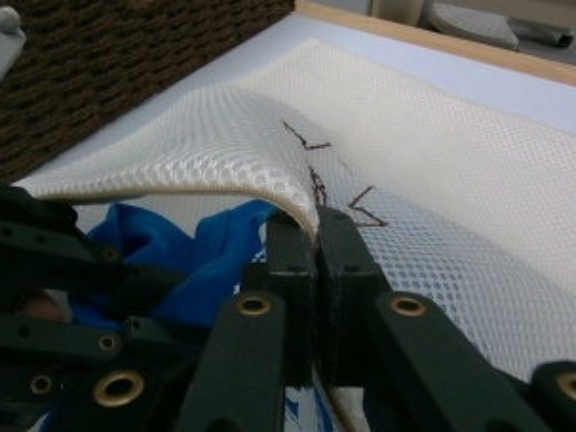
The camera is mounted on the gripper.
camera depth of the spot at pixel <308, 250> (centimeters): 9.1
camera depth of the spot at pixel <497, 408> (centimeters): 5.1
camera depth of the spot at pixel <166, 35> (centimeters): 30.8
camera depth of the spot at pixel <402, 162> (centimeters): 27.0
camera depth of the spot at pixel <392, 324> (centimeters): 6.7
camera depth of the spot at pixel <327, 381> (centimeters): 8.4
